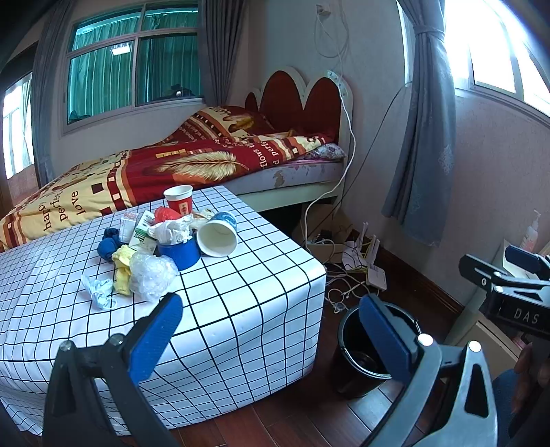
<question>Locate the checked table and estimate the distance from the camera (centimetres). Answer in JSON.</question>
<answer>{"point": [241, 296], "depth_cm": 29.4}</answer>
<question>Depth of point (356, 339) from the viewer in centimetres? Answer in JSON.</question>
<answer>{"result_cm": 58.1}</answer>
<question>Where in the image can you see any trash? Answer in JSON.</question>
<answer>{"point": [165, 241]}</answer>
